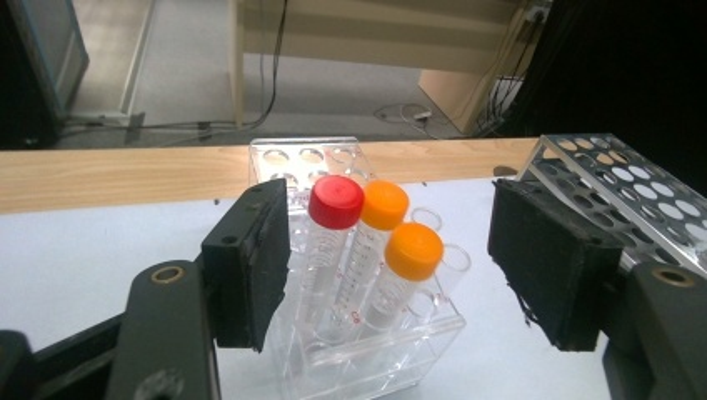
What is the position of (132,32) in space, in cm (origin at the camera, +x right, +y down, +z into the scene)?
(-126.6, -96.4, 206.0)

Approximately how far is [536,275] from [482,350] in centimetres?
18.2

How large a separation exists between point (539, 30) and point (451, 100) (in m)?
0.528

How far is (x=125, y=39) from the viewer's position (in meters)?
1.985

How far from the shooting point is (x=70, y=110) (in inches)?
54.37

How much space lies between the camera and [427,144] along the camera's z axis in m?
0.474

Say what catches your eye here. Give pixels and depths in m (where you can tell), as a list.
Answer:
- red-capped tube [334, 204]: 0.135 m
- clear plastic rack [376, 350]

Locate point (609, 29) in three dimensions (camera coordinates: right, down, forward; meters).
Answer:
(0.813, -0.543, 1.138)

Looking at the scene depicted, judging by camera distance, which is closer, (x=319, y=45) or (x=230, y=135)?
(x=319, y=45)

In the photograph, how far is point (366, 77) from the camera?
2.251m

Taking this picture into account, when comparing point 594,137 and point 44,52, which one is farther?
point 44,52

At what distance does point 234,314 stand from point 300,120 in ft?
5.586

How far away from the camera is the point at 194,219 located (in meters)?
0.276

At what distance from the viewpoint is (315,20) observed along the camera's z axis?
133.9 cm

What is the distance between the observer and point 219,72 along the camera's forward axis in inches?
75.52

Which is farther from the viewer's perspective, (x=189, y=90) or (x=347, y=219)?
(x=189, y=90)

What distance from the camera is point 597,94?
46.89 inches

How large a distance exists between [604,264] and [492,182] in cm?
34.4
